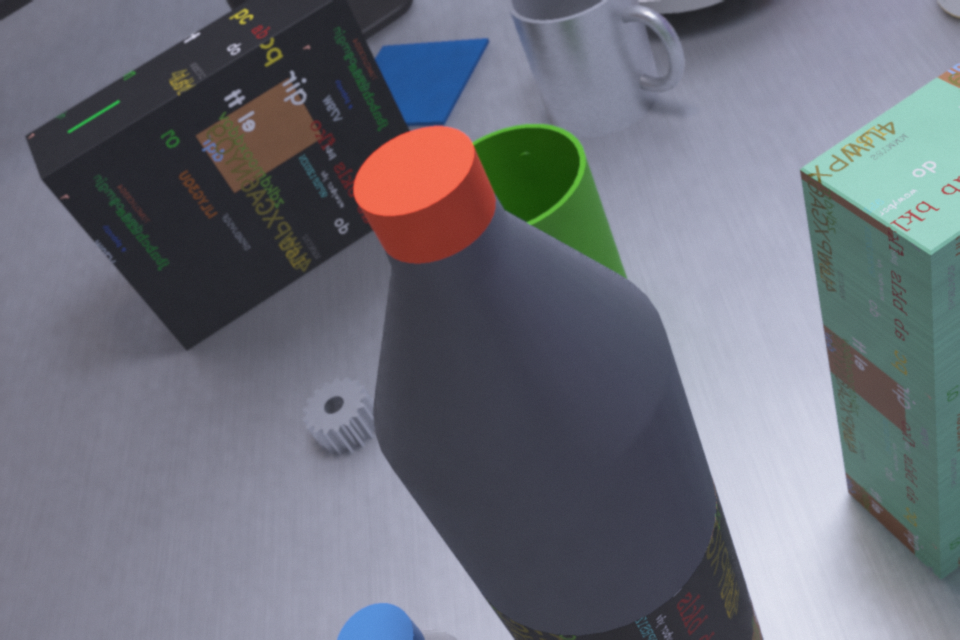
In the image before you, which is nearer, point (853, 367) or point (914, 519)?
point (853, 367)

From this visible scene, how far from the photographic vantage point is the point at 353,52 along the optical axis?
65.7cm

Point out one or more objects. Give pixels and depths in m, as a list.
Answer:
- mug (595, 61): 0.680 m
- tile (429, 76): 0.841 m

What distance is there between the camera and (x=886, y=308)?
13.72 inches

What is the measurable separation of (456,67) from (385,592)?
456 mm

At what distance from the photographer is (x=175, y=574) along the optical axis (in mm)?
595

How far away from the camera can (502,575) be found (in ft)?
0.985

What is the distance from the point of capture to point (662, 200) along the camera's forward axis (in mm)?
662

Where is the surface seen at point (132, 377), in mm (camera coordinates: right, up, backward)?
(-243, -40, -723)

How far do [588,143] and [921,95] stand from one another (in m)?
0.386

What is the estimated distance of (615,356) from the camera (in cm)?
26.6

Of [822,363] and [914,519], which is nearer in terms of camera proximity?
[914,519]

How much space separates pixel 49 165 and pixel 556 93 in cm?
32.8

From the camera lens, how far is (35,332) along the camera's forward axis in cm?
79.8

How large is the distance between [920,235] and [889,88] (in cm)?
39.3

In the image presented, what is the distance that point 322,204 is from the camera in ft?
2.322

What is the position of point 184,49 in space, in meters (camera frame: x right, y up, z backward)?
(-0.187, 0.171, -0.654)

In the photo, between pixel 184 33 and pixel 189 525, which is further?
pixel 184 33
